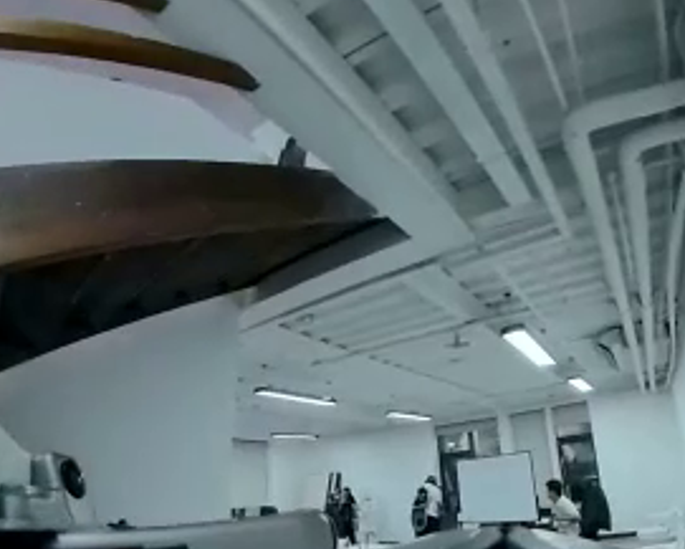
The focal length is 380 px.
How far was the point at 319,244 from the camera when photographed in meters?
2.103

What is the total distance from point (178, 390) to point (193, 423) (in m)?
0.180

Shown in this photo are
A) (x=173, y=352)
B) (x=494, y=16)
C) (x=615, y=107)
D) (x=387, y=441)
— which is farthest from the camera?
(x=387, y=441)

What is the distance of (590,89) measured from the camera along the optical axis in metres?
1.151

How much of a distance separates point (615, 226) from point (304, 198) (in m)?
1.243

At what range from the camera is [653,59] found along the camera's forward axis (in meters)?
0.966

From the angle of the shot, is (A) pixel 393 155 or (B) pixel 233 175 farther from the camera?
(A) pixel 393 155

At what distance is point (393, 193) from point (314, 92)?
511 mm

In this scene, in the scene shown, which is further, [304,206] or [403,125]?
[403,125]

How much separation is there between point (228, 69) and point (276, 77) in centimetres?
13.5

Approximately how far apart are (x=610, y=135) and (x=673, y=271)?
0.965m

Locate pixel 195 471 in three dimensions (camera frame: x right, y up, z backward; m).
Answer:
(-0.795, -0.929, -1.860)

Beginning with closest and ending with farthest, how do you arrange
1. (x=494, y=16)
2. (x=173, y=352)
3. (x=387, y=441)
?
1. (x=494, y=16)
2. (x=173, y=352)
3. (x=387, y=441)

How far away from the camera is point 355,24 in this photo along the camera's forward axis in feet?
3.906

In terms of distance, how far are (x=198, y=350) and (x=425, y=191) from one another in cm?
148.9

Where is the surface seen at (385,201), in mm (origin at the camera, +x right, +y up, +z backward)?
(163, 297, -1575)

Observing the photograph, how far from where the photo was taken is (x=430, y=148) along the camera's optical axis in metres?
1.592

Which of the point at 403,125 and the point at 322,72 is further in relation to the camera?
the point at 403,125

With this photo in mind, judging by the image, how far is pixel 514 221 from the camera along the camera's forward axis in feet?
5.258

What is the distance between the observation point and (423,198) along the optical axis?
60.67 inches

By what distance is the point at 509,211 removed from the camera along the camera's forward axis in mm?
1558

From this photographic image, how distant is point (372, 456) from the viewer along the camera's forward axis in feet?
14.305

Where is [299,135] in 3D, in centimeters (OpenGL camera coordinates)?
(-15.6, 45.5, -132.7)
